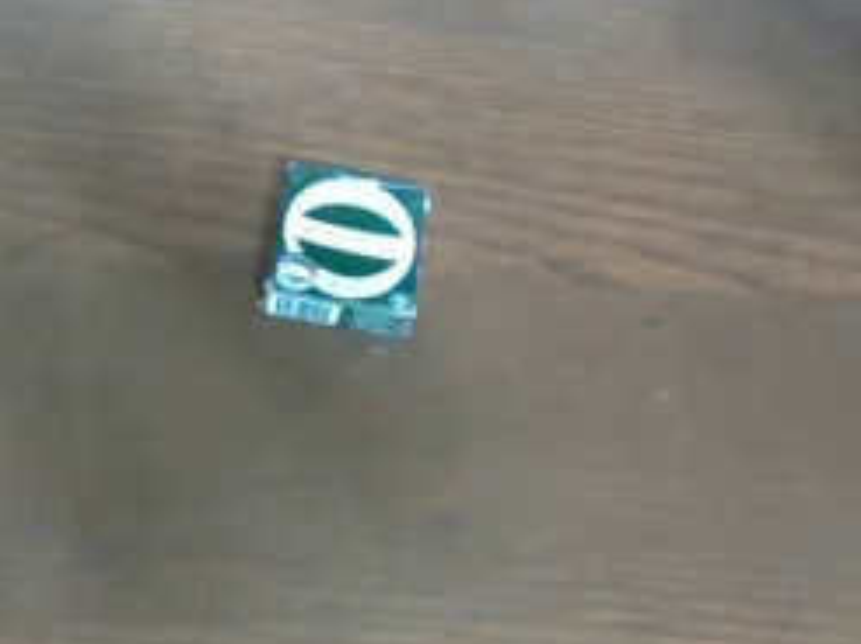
Input: depth from camera for the teal packet located at (341, 281)
Round it.
Output: 19 inches.
